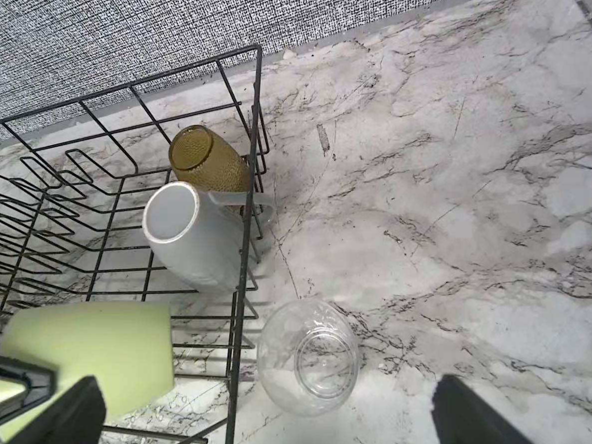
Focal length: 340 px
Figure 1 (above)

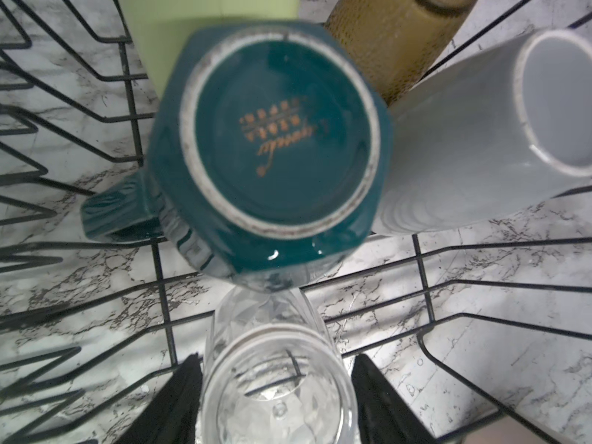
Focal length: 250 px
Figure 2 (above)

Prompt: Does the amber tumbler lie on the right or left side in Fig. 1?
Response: Left.

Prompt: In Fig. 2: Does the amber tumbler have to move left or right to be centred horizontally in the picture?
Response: Left.

